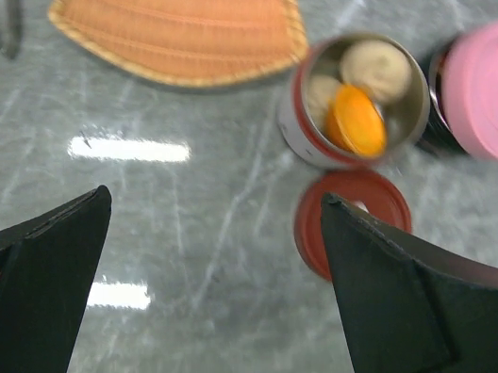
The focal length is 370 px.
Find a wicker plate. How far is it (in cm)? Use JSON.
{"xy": [183, 6], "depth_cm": 36.2}
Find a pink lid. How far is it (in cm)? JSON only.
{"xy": [487, 81], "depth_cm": 30.5}
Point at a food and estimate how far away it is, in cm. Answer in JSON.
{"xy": [373, 65], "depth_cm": 30.5}
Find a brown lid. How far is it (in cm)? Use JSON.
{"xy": [363, 187], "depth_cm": 35.8}
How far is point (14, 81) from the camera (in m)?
0.343
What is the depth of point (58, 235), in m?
0.105
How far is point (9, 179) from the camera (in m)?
0.333
